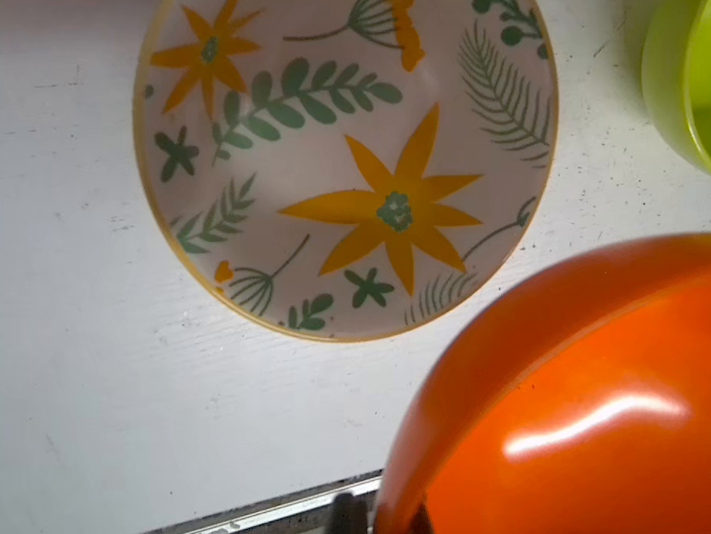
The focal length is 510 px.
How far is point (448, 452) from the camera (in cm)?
7.1
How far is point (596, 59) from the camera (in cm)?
25.7
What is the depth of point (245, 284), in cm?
15.7
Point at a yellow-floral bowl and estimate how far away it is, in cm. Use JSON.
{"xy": [346, 117], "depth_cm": 18.7}
